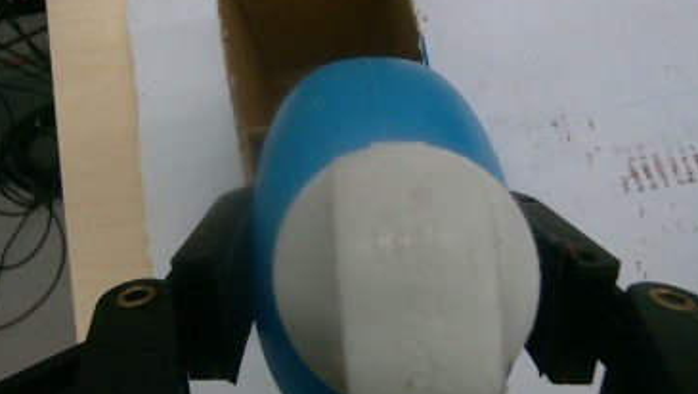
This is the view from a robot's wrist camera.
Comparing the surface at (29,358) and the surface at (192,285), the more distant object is the surface at (29,358).
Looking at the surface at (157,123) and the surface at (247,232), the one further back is the surface at (157,123).
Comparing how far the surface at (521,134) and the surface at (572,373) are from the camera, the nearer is the surface at (572,373).
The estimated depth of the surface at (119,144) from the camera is 15.3 inches.
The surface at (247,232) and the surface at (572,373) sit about 2.7 inches from each other.
